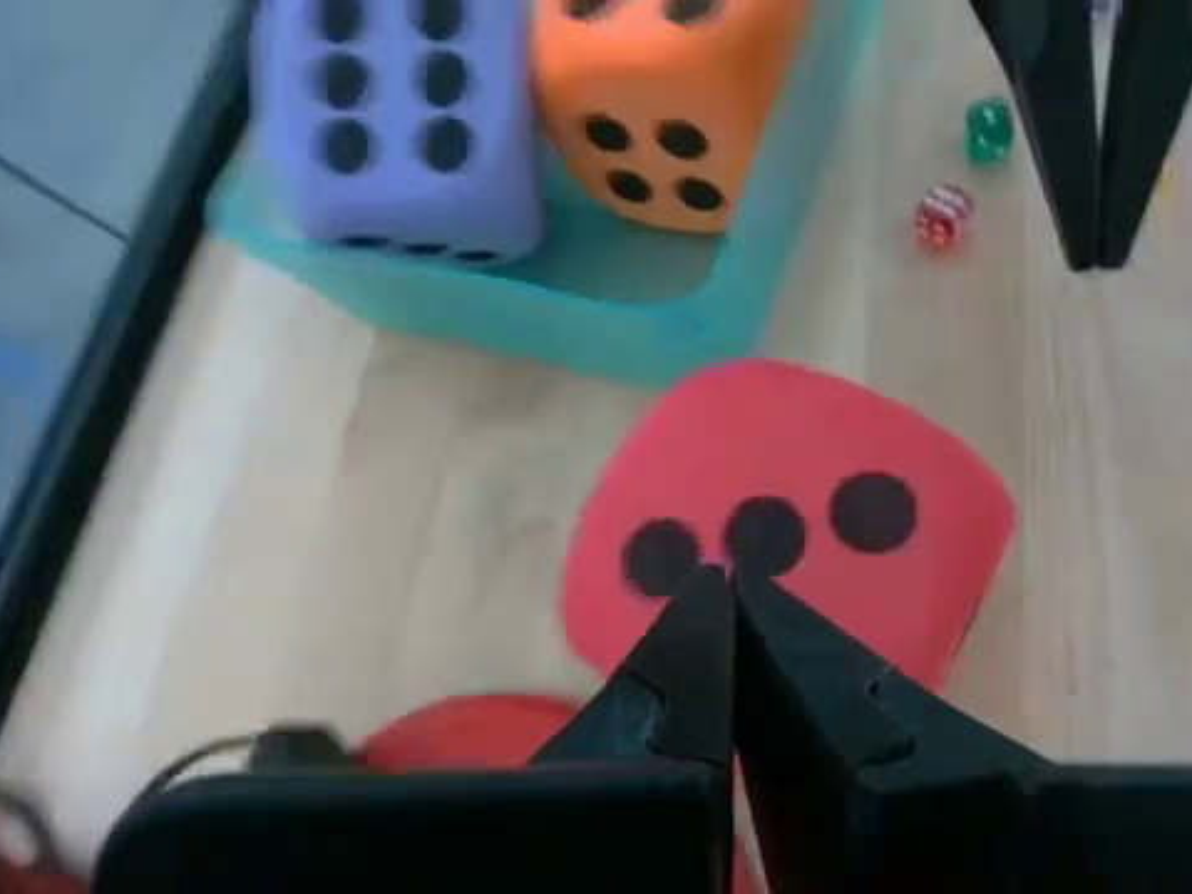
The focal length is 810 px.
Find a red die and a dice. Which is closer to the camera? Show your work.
Red die: pixel (947, 209), depth ≈ 25.1 cm
Dice: pixel (659, 70), depth ≈ 21.9 cm
Depths: 21.9 < 25.1
Closer: dice
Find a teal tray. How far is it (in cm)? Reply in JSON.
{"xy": [654, 319], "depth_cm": 22.1}
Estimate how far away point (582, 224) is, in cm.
30.1
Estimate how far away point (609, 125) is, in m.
0.244
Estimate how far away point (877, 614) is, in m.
0.144
